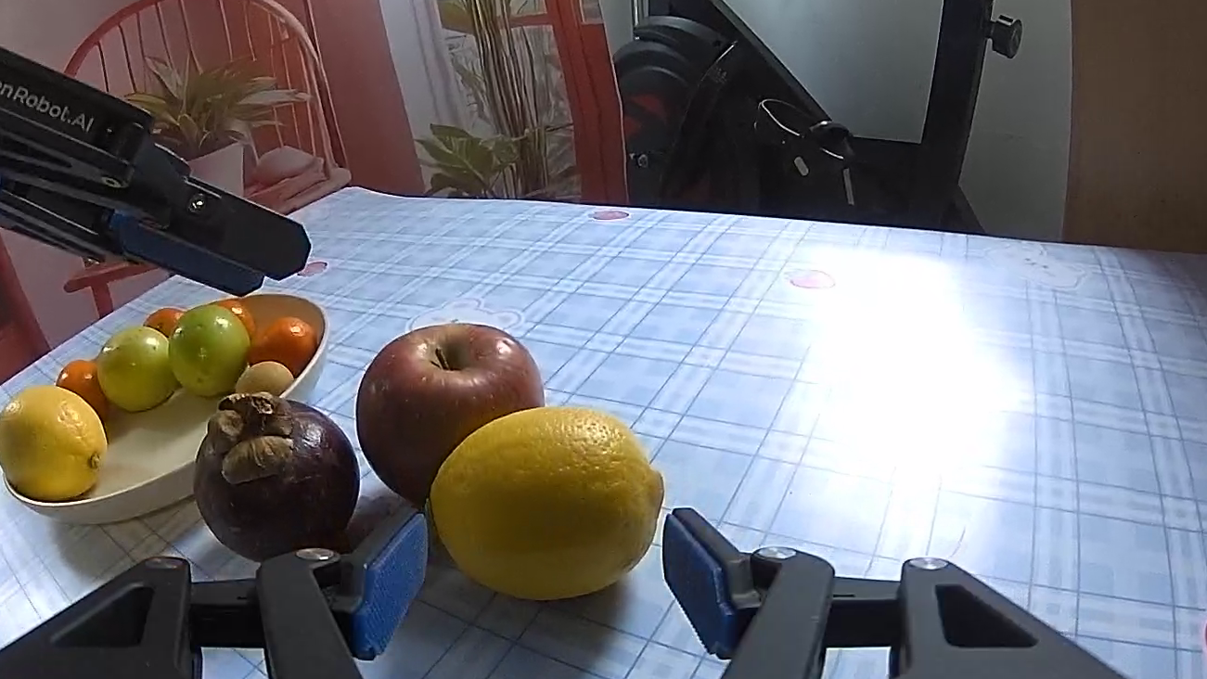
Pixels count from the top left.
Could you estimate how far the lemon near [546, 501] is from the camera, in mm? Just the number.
145
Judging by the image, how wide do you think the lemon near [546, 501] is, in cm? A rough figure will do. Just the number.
5
